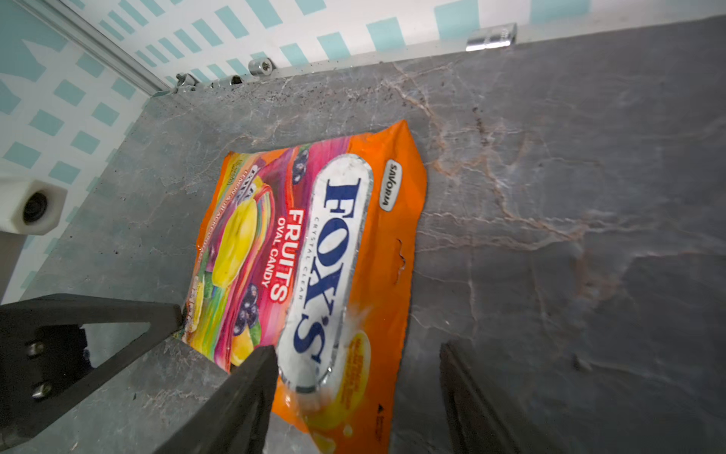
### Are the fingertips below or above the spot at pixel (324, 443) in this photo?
above

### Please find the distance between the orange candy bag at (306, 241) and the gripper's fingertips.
~56 mm

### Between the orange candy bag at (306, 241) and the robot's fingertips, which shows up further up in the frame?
the orange candy bag at (306, 241)

